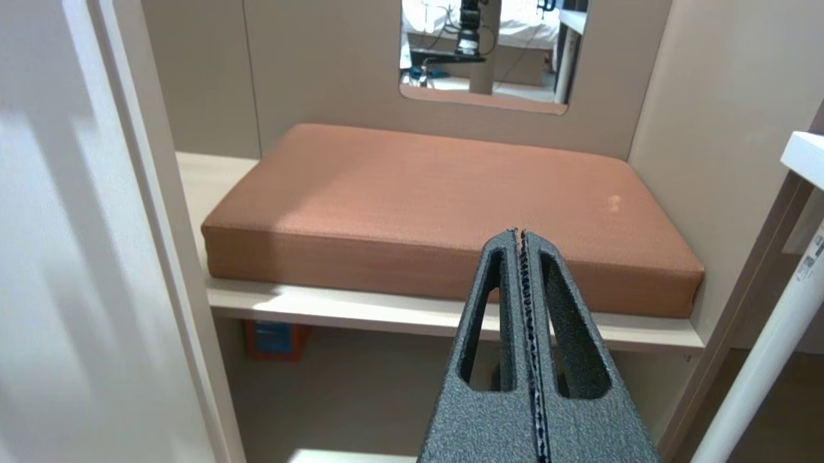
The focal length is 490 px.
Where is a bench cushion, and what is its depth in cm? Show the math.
Pixel: (367, 211)
Edge pixels: (224, 197), (682, 238)
Span in pixels = √((682 - 224)² + (238 - 197)²) = 460 px
Physical span ≈ 67.6 cm
Depth = focal length · physical span / span in pixels = 490 · 67.6 / 460 = 72.0 cm
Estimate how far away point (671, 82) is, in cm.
86.0
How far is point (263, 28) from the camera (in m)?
0.90
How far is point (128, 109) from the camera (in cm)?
40.9
